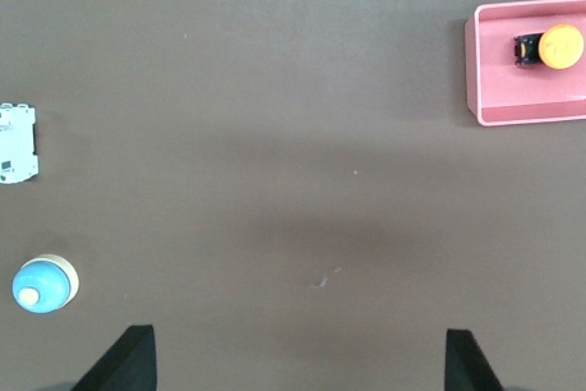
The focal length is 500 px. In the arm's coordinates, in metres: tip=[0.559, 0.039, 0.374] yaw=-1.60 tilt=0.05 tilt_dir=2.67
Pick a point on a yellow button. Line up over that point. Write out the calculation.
Yellow button: at (562, 41)
Spot straight below the gripper: (332, 160)
Error right in the picture: about 0.206 m
Error up in the picture: about 0.118 m
Picture right, in the arm's axes = (cos(yaw), sin(yaw)) = (cos(-1.60), sin(-1.60)) = (-0.029, -1.000)
Picture up, in the arm's axes = (-sin(yaw), cos(yaw)) = (1.000, -0.029)
Move = error right * picture right + error up * picture up = 0.206 * (-0.029, -1.000) + 0.118 * (1.000, -0.029) = (0.112, -0.209) m
Target = tip + move = (0.559, 0.039) + (0.112, -0.209) = (0.671, -0.170) m
Length of the move = sqrt(0.112^2 + (-0.209)^2) = 0.237 m
Lined up to begin with (within 0.02 m)? 0.237 >= 0.02, so no
